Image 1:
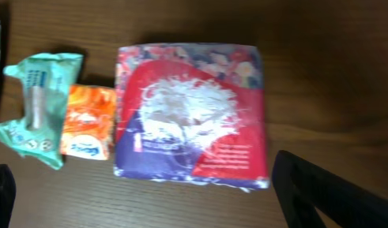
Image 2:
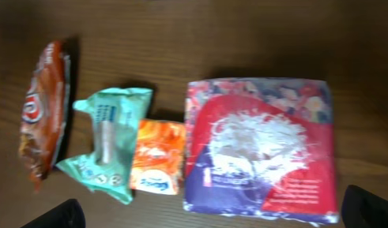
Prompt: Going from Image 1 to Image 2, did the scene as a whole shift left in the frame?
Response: No

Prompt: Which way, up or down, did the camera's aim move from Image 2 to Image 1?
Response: Down

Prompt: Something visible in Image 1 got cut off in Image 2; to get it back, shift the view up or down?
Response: Down

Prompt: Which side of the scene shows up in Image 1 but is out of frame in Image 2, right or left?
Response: Right

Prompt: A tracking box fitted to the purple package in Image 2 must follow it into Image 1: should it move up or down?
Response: Up

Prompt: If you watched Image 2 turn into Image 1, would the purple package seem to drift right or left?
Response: Left

